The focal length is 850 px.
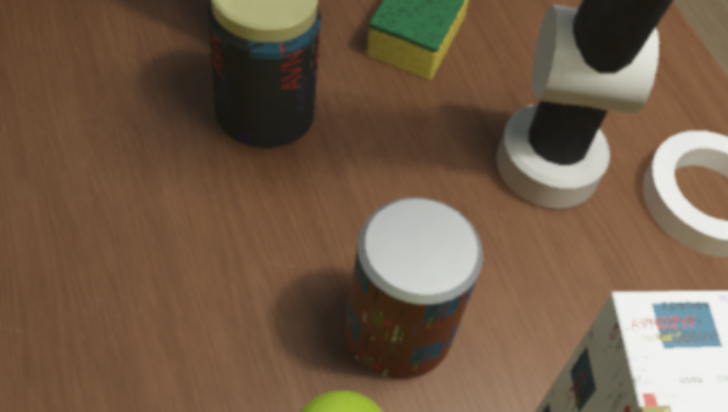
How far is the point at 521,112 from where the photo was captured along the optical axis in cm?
67.0

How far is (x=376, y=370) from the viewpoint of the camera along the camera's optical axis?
0.559 m

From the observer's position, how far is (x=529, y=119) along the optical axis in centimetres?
66.7

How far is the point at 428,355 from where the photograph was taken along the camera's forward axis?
53.9 cm

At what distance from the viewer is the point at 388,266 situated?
0.487m

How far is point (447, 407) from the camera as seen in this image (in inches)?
21.91

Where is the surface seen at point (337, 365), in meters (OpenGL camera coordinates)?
(-0.016, -0.106, -0.568)

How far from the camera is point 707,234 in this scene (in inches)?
24.82

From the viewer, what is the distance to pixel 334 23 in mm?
757

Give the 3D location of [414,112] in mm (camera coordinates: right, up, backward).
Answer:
(43, 77, -706)

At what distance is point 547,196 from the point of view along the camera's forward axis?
0.646 meters

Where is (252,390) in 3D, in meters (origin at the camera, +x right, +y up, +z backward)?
(-0.069, -0.117, -0.554)
